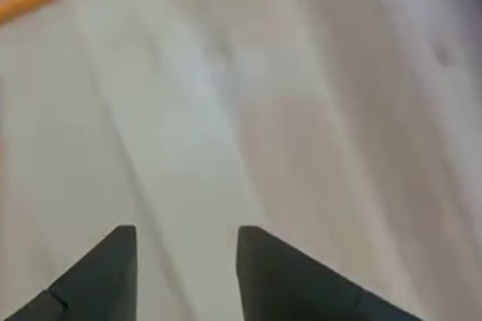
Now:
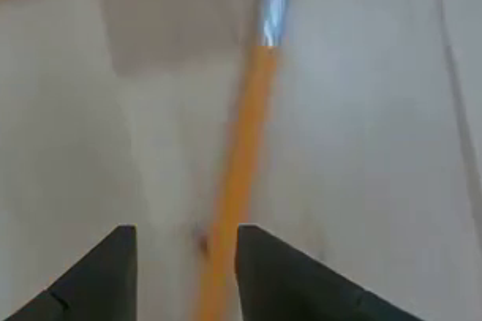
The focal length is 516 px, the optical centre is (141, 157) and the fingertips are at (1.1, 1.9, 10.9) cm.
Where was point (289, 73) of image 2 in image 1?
[4, 154]
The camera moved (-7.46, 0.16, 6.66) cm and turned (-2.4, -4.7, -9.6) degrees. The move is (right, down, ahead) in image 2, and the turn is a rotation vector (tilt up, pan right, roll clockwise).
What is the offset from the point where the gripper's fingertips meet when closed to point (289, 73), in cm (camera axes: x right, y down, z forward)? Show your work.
Match in image 1: (4, 154)
Lens distortion: small
Corrected for the turn = (4, 154) rotated by (2.4, 4.7, 9.6) degrees = (52, 114)
Shift in x = 52 - 289 = -237 px
Pixels from centre = 52 - 141 = -89 px
Depth = (focal length * move right - pixels from centre * move ahead) / shift = (516 * (-7.46) - (-89) * 6.66) / (-237) = (-3849.36 - (-592.74)) / (-237) = -3256.62 / (-237) = 13.7 cm
Right of the camera = (x - centre x) * depth / focal length = (289 - 141) * 13.7 / 516 = 3.9 cm
Down from the camera = (y - centre y) * depth / focal length = (73 - 157) * 13.7 / 516 = -2.2 cm
From the fingertips = (right, down, depth) - fingertips = (3.9, -2.2, 13.7) - (1.1, 1.9, 10.9) = (2.8, -4.1, 2.8) cm
If I closed now, would that point be between the fingertips? no
